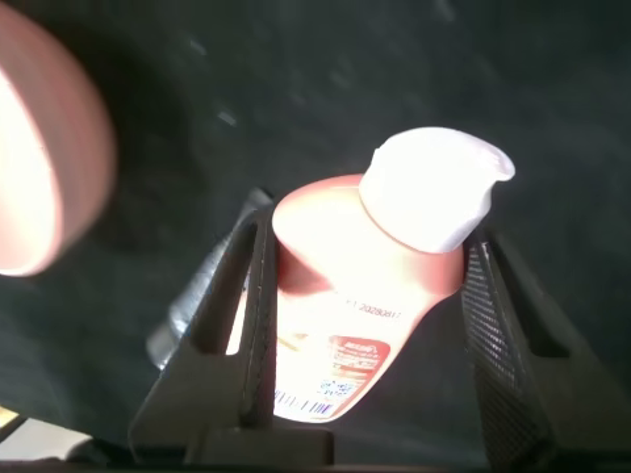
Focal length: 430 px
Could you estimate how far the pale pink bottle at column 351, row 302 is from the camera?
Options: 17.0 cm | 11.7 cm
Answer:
11.7 cm
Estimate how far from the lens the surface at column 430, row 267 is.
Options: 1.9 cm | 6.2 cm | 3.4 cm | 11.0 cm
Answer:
11.0 cm
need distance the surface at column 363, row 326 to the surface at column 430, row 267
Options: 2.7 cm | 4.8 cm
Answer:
2.7 cm
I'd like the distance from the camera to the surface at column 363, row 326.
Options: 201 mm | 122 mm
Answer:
122 mm
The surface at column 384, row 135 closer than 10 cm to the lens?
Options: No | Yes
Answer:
No
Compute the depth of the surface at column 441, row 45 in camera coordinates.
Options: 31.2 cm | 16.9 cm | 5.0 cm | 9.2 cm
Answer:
16.9 cm
